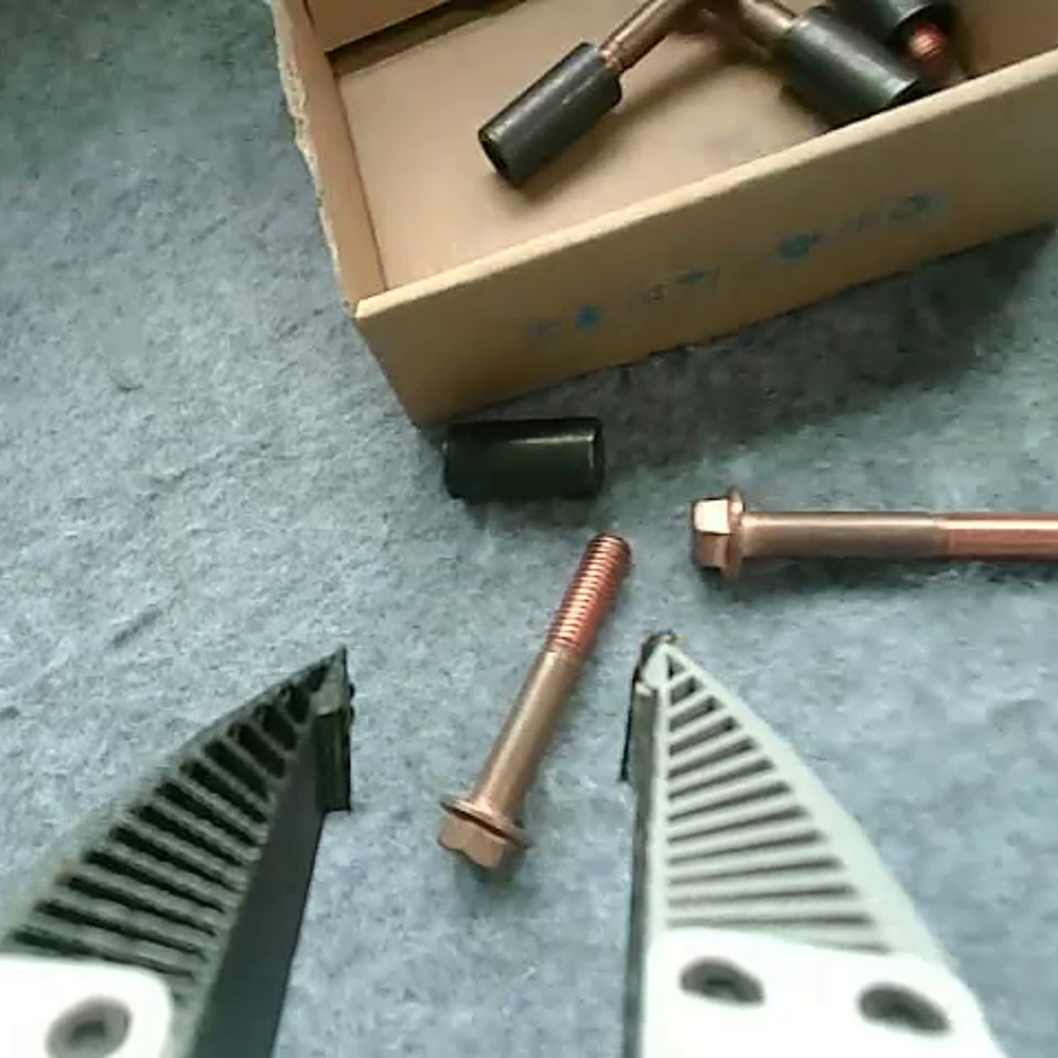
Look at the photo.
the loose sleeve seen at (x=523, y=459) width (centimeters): 1.8
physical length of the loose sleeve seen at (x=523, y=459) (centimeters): 3.6
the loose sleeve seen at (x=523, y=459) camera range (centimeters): 22.0
